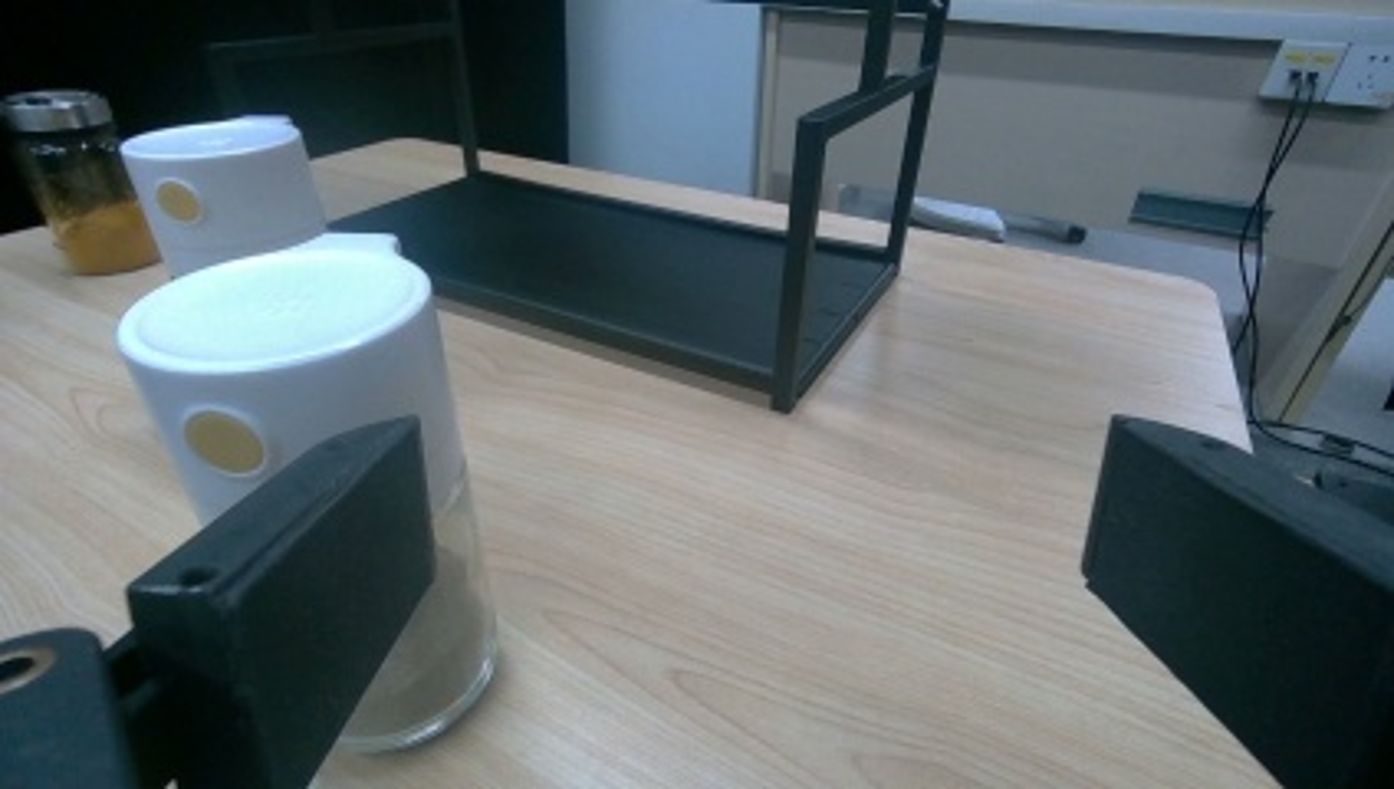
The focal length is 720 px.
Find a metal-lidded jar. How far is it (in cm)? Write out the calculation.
Location: (67, 182)
Endpoints: (49, 90), (110, 270)
Apparent size = √((110 - 49)² + (270 - 90)²) = 190 px
Real size ≈ 12.7 cm
Distance = focal length × real size / apparent size = 720 × 12.7 / 190 = 48.1 cm
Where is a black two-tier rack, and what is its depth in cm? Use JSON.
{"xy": [639, 267], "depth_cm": 52.7}
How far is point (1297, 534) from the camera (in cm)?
6.2
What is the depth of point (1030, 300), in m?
0.518
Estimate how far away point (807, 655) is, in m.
0.250
